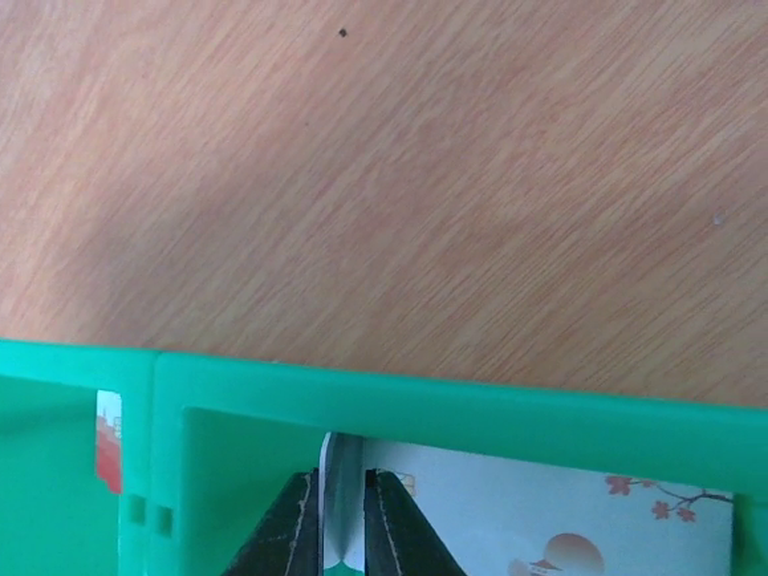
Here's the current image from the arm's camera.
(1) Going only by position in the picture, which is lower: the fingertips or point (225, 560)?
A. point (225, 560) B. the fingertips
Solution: A.
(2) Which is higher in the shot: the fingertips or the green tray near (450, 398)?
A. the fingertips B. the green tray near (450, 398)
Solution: B.
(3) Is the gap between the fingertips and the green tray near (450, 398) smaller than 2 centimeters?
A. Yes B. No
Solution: B.
